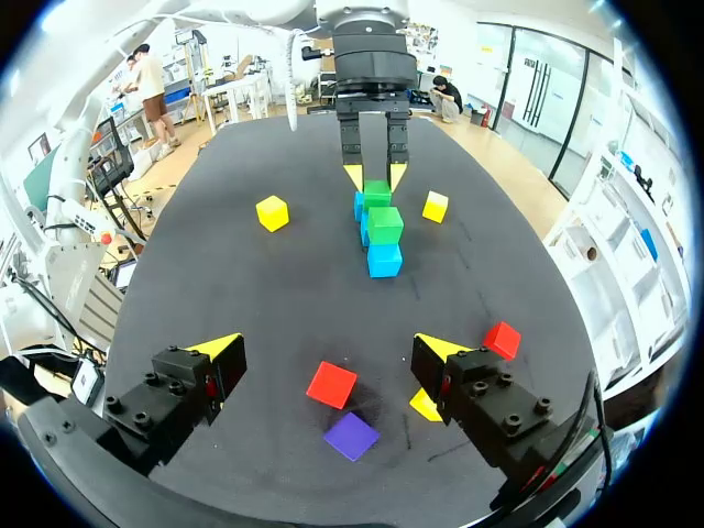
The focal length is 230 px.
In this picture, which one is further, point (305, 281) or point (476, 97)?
point (476, 97)

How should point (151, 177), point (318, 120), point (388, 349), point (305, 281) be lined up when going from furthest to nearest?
point (151, 177) > point (318, 120) > point (305, 281) > point (388, 349)

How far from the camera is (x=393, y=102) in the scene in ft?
0.632

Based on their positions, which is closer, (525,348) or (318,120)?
(525,348)

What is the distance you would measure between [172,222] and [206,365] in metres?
0.345

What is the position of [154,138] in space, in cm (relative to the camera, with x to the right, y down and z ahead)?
(-259.8, -168.6, 221.5)

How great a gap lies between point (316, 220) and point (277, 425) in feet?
0.817

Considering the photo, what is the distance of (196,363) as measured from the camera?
0.062 metres

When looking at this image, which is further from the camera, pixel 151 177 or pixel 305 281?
pixel 151 177

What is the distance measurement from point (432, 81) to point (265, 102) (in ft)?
9.625

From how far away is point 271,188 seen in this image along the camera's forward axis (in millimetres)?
360

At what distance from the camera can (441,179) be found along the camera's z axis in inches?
15.45

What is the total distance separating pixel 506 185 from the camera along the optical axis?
1865 mm

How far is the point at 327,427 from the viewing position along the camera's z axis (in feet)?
0.517

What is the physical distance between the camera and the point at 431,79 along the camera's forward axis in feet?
10.057

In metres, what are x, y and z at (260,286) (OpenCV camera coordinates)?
(-0.084, 0.033, 0.245)

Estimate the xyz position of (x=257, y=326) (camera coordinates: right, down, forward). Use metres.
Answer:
(-0.079, 0.070, 0.216)

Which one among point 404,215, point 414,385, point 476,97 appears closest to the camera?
point 414,385

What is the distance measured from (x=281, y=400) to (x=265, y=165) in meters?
0.396

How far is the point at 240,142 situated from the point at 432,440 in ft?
2.141

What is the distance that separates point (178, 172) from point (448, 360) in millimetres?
2722

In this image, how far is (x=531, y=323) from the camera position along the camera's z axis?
209 millimetres

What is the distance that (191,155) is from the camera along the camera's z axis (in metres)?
2.176
